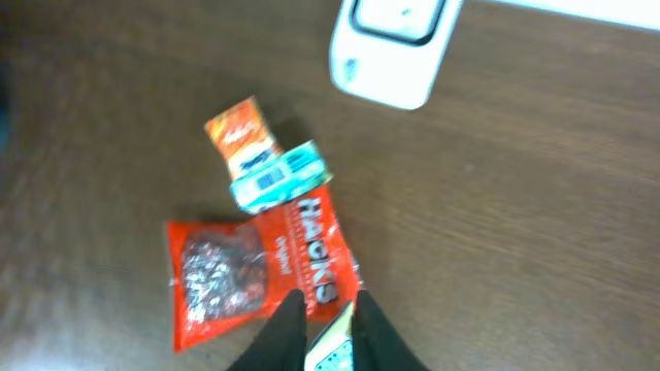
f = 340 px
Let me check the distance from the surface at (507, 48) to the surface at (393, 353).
That's roughly 35.1 centimeters.
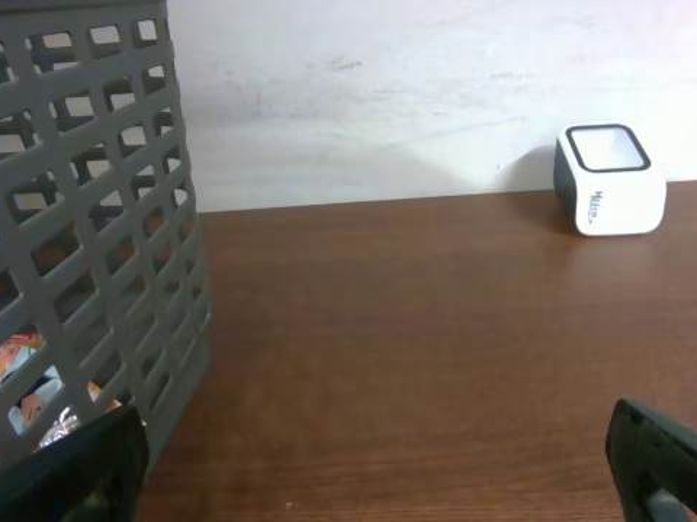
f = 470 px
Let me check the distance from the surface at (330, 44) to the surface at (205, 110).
That's roughly 17.7 centimeters.
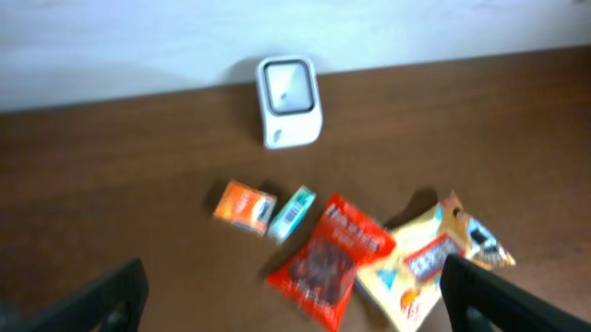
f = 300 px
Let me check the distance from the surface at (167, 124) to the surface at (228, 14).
That's roughly 19.9 centimeters.
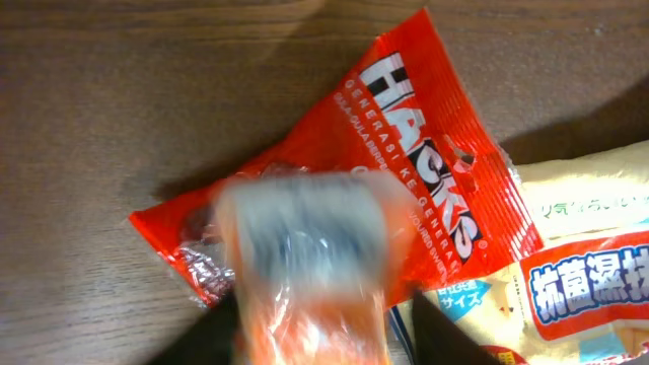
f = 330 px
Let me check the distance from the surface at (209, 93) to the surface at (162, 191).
That's roughly 5.6 centimeters.
